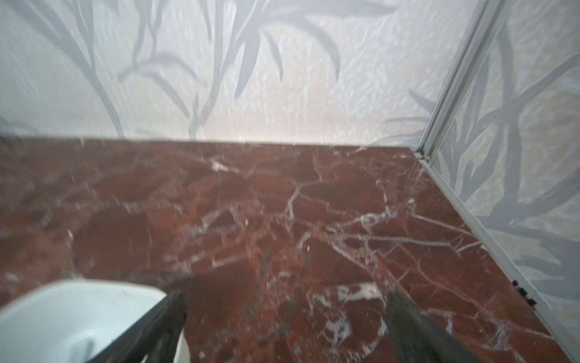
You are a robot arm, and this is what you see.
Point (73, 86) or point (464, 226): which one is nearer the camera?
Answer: Point (464, 226) is closer.
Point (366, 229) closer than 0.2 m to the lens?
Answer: nope
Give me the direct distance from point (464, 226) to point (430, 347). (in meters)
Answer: Around 0.338 m.
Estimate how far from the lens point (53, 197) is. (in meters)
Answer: Roughly 0.381 m from the viewpoint.
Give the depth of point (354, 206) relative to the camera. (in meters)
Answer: Roughly 0.346 m from the viewpoint.
